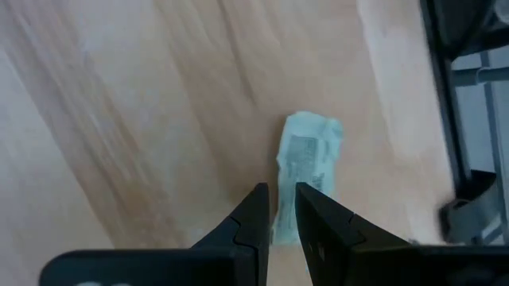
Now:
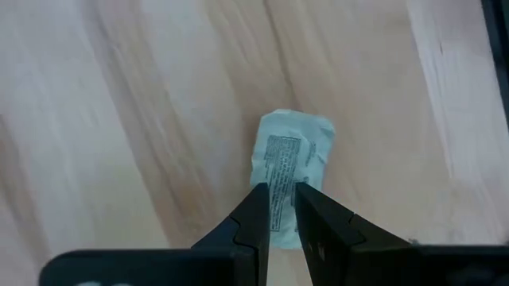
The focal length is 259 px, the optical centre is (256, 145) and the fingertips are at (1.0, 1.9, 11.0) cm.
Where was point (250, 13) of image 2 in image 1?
out of view
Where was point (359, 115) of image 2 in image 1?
[315, 102]
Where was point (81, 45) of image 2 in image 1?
out of view
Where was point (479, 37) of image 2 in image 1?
[414, 25]
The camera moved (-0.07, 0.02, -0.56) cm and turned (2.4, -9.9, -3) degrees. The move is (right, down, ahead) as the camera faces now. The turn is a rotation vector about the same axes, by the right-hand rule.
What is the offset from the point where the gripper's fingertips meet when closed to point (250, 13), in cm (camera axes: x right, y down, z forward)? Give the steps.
Match in image 1: out of view, so can't triangulate
Estimated depth ≈ 10.5 cm
Right of the camera = (x - centre x) × depth / focal length = (250 - 256) × 10.5 / 259 = -0.2 cm
Down from the camera = (y - centre y) × depth / focal length = (13 - 145) × 10.5 / 259 = -5.4 cm
Offset = (right, down, depth) - fingertips = (-0.2, -5.4, 10.5) - (1.0, 1.9, 11.0) = (-1.2, -7.3, -0.5) cm
If I closed now, would that point be between the fingertips? no
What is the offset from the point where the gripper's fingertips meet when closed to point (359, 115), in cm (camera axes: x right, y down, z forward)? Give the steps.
Match in image 1: (315, 102)
Lens distortion: small
Without the rotation = (315, 102) rotated by (-2.4, 9.9, 3) degrees = (366, 115)
Shift in x = 366 - 359 = 7 px, too small to triangulate
Estimated depth ≈ 11.6 cm
Right of the camera = (x - centre x) × depth / focal length = (359 - 256) × 11.6 / 259 = 4.6 cm
Down from the camera = (y - centre y) × depth / focal length = (115 - 145) × 11.6 / 259 = -1.3 cm
Offset = (right, down, depth) - fingertips = (4.6, -1.3, 11.6) - (1.0, 1.9, 11.0) = (3.6, -3.2, 0.6) cm
If I closed now, would that point be between the fingertips? no
